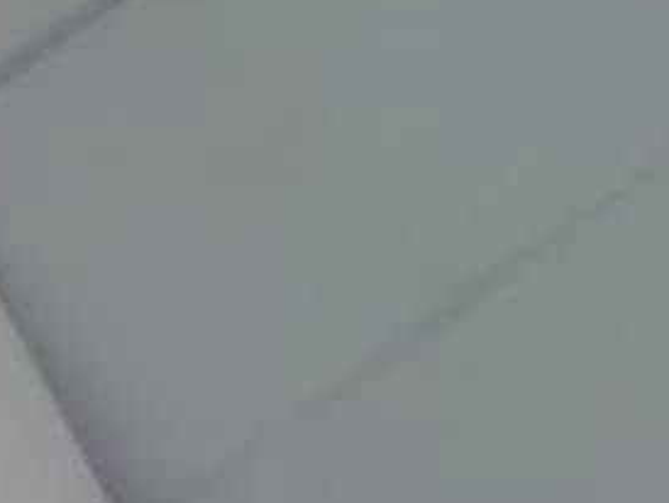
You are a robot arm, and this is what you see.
- distance camera to the surface at (260, 86): 112.4cm
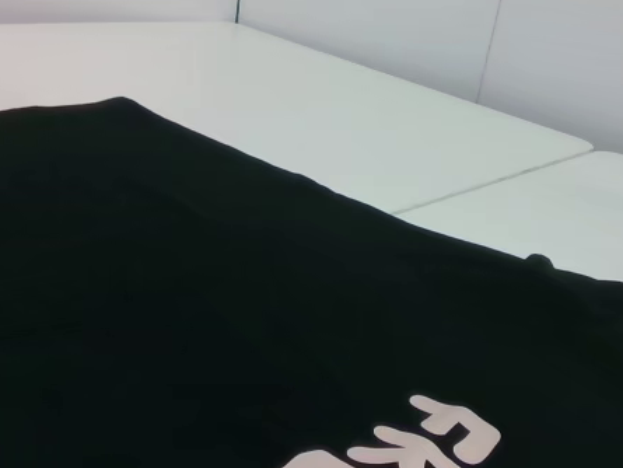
- distance camera to the surface at (157, 244): 52.0cm
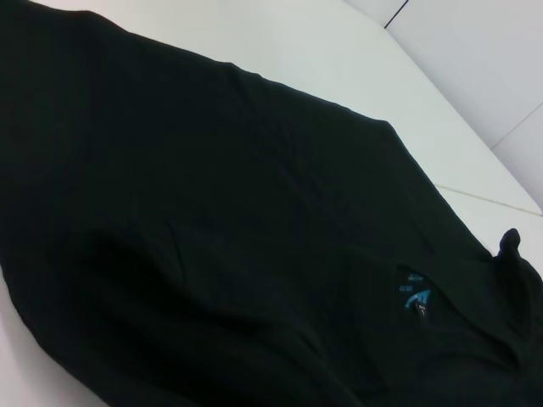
- distance camera to the surface at (333, 176): 47.5cm
